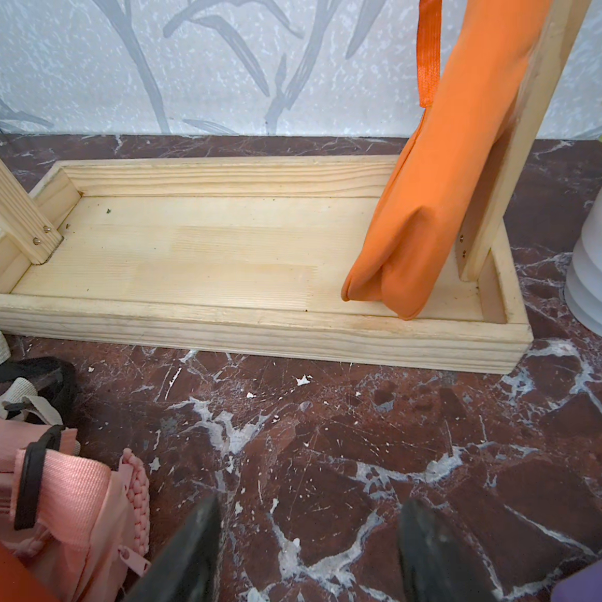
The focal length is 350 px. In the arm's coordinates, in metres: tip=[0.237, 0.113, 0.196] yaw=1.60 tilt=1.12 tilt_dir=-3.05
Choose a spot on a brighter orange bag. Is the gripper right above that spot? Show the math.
Brighter orange bag: pixel (468, 98)
Going straight down, the gripper lands at: (341, 566)
Offset right in the picture ≈ 0.069 m
Offset up in the picture ≈ 0.133 m
Picture right, in the arm's axes = (cos(yaw), sin(yaw)) = (cos(1.60), sin(1.60)) = (-0.029, 1.000)
Picture up, in the arm's axes = (-sin(yaw), cos(yaw)) = (-1.000, -0.029)
Move = offset right × picture right + offset up × picture up = 0.069 × (-0.029, 1.000) + 0.133 × (-1.000, -0.029) = (-0.135, 0.065) m
Target = tip + move = (0.237, 0.113) + (-0.135, 0.065) = (0.102, 0.178) m
Distance to move = √((-0.135)² + 0.065²) = 0.150 m
Lined up (within 0.02 m)? 0.150 ≥ 0.02, so no
